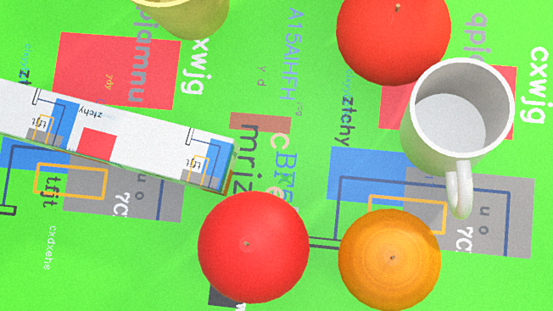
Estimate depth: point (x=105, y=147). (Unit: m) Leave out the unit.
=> 0.565
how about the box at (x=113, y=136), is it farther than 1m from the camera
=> nope
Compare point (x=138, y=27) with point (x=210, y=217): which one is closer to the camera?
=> point (x=210, y=217)
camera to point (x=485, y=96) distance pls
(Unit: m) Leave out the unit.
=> 0.545
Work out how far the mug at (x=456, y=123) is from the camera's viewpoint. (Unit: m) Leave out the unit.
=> 0.581
